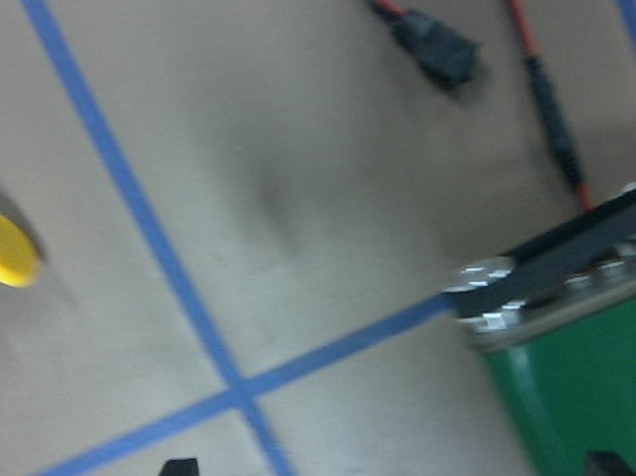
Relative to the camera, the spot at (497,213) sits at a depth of 11.3 inches.
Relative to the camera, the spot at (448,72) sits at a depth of 10.5 inches.
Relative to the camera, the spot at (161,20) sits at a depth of 11.0 inches.
